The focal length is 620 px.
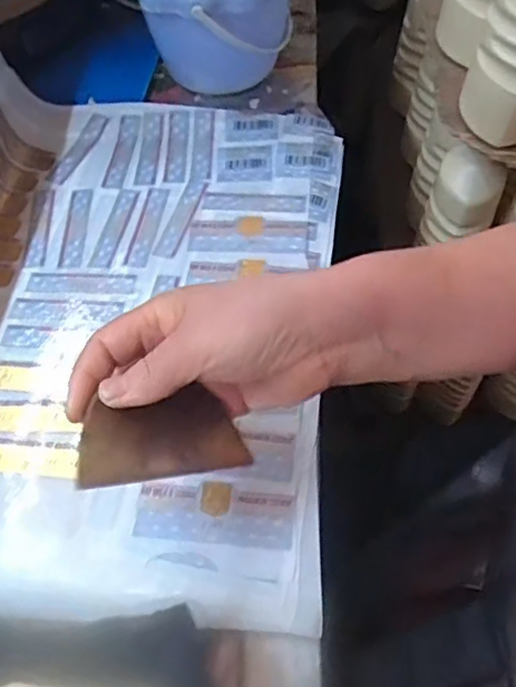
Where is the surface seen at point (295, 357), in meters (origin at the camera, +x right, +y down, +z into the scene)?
(0.018, 0.007, 0.293)

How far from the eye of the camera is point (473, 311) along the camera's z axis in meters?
0.311

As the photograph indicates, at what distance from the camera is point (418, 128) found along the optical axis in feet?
2.855

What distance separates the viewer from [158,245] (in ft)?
1.623

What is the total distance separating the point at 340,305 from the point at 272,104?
0.353 m

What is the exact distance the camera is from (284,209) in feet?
1.670

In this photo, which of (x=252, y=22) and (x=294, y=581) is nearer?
(x=294, y=581)

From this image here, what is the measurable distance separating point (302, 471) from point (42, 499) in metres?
0.164

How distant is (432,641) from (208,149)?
0.414 metres

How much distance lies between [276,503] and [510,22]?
38.6 cm

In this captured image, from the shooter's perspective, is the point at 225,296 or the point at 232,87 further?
the point at 232,87

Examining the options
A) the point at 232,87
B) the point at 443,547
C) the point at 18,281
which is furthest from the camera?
the point at 232,87

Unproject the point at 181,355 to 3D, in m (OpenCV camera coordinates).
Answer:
(-0.036, 0.006, 0.293)

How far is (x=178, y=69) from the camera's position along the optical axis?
0.576m

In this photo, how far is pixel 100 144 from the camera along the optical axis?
0.554m

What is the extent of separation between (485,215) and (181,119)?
0.321m

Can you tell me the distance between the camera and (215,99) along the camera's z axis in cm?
58.3

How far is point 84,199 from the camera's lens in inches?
20.63

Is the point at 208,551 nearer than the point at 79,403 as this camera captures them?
No

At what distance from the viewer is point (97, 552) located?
1.225ft

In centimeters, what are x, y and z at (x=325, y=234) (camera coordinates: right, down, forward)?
(5.4, -8.7, 49.4)

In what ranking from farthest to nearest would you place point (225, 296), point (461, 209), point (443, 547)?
1. point (461, 209)
2. point (443, 547)
3. point (225, 296)

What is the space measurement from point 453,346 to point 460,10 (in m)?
0.399
